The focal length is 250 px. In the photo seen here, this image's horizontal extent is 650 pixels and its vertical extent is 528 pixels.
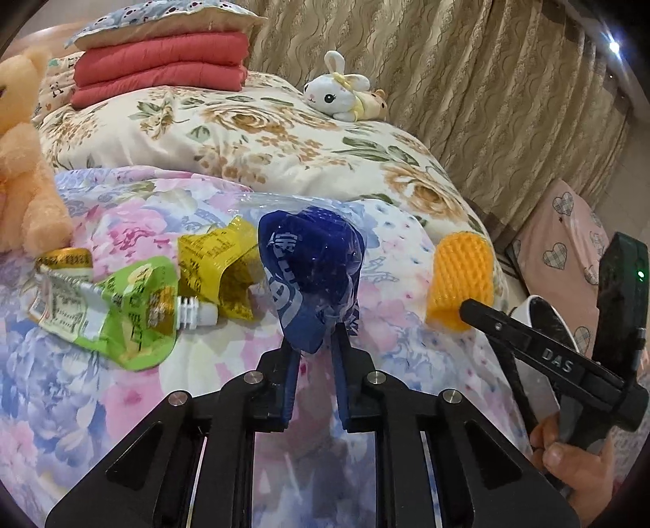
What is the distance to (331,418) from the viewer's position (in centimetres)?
13.0

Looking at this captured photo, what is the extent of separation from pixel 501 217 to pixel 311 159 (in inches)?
66.57

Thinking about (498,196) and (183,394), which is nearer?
(183,394)

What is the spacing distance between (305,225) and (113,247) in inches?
7.19

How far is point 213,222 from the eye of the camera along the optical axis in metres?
0.220

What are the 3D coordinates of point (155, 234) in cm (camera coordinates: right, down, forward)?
(-13.9, -2.8, 19.0)

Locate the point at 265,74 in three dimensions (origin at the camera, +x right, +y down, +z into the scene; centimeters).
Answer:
(-21.1, -85.6, 86.3)

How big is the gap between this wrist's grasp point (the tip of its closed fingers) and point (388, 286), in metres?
0.118

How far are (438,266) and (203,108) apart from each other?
0.483 meters

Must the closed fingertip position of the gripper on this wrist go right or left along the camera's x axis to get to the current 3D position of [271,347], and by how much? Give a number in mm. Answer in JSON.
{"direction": "left", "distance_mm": 26}

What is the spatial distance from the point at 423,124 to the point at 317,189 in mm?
1266

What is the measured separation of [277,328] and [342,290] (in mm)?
78

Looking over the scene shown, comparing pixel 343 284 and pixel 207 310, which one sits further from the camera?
pixel 207 310

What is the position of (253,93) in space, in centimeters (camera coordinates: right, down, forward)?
(-15.4, -45.2, 52.7)

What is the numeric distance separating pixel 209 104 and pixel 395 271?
470 mm

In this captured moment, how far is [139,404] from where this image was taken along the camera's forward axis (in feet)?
0.331

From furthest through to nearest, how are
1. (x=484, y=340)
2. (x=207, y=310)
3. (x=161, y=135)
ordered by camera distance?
(x=161, y=135), (x=484, y=340), (x=207, y=310)

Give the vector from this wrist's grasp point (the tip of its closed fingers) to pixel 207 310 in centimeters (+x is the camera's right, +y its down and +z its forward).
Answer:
(-6.6, -0.7, 1.6)

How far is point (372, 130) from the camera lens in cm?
54.0

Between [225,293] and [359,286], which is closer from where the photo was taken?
[225,293]

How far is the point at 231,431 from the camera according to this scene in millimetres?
53

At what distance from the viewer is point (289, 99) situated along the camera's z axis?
569 mm

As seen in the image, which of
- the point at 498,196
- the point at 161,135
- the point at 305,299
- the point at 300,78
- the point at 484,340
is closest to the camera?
the point at 305,299

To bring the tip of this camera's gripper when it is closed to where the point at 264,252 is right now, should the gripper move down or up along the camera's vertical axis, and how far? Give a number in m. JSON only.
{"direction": "up", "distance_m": 0.040}

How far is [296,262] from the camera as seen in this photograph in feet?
0.317

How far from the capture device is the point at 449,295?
186mm

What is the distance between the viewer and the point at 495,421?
5.60 inches
